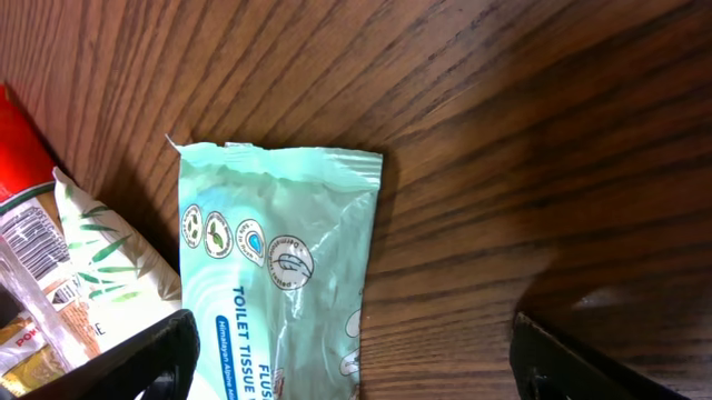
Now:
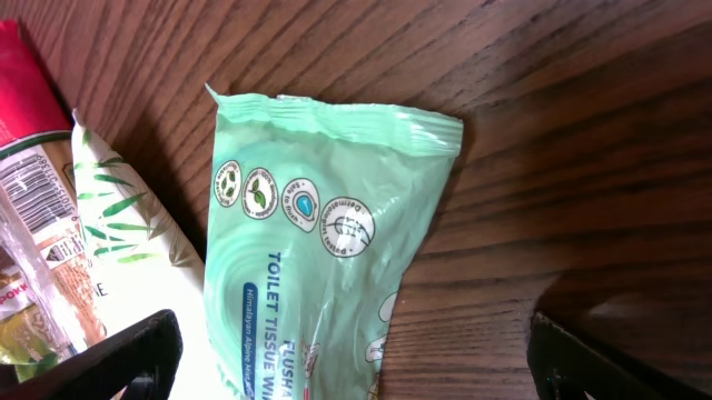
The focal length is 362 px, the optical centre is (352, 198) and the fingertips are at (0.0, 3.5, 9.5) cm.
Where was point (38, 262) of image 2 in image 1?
[45, 306]
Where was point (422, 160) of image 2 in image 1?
[348, 196]
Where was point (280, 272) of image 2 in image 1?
[245, 303]
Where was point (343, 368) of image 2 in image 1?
[316, 385]
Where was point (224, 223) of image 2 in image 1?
[192, 263]
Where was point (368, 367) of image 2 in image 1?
[345, 380]
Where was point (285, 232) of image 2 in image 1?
[243, 268]
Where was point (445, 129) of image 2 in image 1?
[366, 165]
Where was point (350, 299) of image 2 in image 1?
[305, 324]
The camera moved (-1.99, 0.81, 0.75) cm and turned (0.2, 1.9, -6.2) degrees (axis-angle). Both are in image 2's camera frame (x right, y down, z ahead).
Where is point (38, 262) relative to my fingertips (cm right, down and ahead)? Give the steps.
In image 1: (45, 306)
Lens distortion: small
With the camera's turn undone = (45, 306) rotated by (-0.2, -1.9, 6.2) degrees = (13, 275)
Parallax in x = 13 − 38 = -25 px
Pixels from centre = 13 − 352 = -339 px
Depth = (focal length × move right − pixels from centre × move ahead) ÷ parallax = (362 × (-1.99) − (-339) × 0.75) ÷ (-25) = (-720.38 − (-254.25)) ÷ (-25) = -466.13 ÷ (-25) = 18.6 cm
Right of the camera ≈ -16.4 cm
Down from the camera ≈ 3.3 cm
From the fingertips = (right, down, depth) − fingertips = (-16.4, 3.3, 18.6) − (0.0, 3.5, 9.5) = (-16.4, -0.2, 9.1) cm
Between the fingers? no
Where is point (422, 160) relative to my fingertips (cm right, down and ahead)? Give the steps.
In image 1: (348, 196)
Lens distortion: small
With the camera's turn undone = (348, 196) rotated by (-0.2, -1.9, 6.2) degrees = (336, 196)
Parallax in x = 336 − 422 = -86 px
Pixels from centre = 336 − 352 = -16 px
Depth = (focal length × move right − pixels from centre × move ahead) ÷ parallax = (362 × (-1.99) − (-16) × 0.75) ÷ (-86) = (-720.38 − (-12)) ÷ (-86) = -708.38 ÷ (-86) = 8.2 cm
Right of the camera = (x − centre x) × depth ÷ focal length = (422 − 352) × 8.2 ÷ 362 = 1.6 cm
Down from the camera = (y − centre y) × depth ÷ focal length = (160 − 198) × 8.2 ÷ 362 = -0.9 cm
From the fingertips = (right, down, depth) − fingertips = (1.6, -0.9, 8.2) − (0.0, 3.5, 9.5) = (1.6, -4.4, -1.3) cm
Between the fingers? no
